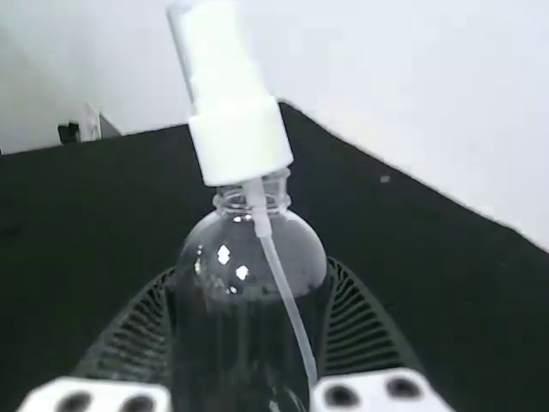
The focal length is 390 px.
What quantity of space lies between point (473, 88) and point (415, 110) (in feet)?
0.187

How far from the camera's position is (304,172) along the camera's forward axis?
35.7 centimetres

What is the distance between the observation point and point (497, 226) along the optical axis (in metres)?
0.321

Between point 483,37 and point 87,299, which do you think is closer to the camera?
point 87,299

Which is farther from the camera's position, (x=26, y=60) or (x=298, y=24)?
(x=26, y=60)

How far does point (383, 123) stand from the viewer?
16.48 inches

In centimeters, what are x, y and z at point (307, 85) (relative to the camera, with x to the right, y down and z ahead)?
(4.7, -14.3, 48.3)

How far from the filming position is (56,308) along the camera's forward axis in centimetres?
20.8

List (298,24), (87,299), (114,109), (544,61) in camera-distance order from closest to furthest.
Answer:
(87,299) < (544,61) < (298,24) < (114,109)

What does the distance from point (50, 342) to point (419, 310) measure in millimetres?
208

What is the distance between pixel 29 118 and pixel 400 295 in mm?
1540

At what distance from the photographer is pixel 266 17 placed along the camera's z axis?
0.497 meters

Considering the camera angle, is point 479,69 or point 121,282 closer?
point 121,282

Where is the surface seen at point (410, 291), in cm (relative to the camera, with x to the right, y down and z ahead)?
(9.2, 5.9, 25.5)

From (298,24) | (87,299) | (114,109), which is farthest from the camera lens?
(114,109)

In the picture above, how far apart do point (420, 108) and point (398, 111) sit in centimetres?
2.4

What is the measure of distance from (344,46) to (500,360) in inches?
13.09

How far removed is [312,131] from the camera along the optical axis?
1.387ft

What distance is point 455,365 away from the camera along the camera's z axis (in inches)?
8.42

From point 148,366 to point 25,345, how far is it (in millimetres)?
143

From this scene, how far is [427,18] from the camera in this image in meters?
0.348

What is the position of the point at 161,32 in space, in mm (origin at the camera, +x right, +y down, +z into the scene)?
(-197, -307, 713)

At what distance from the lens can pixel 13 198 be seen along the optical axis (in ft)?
0.930
